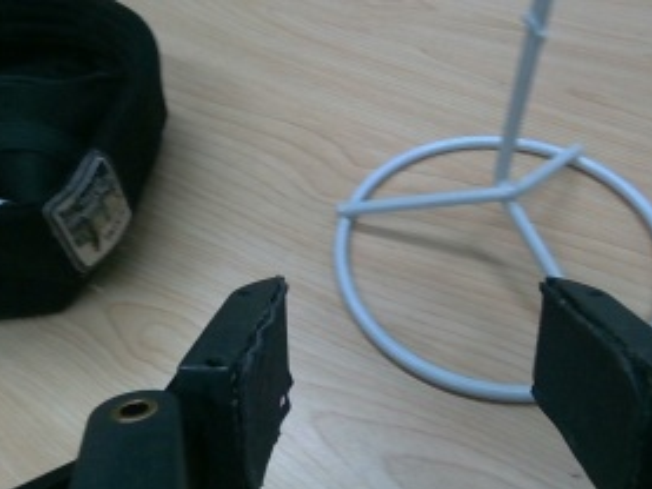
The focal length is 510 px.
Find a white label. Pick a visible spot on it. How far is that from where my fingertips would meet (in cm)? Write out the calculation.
Where the fingertips would meet: pixel (409, 311), depth ≈ 11.2 cm
White label: pixel (88, 212), depth ≈ 18.2 cm
Ahead = object depth − fingertip depth = 18.2 − 11.2 = 7.0 cm
Right of the fingertips ≈ -10.9 cm
Down from the fingertips ≈ -3.1 cm
Distance = √(ahead² + right² + down²) = √(7.0² + (-10.9)² + (-3.1)²) = 13.3 cm
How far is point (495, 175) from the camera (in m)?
0.22
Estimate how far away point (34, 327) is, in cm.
19.8
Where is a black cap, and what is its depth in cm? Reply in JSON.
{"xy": [17, 99], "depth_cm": 21.8}
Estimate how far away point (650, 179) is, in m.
0.23
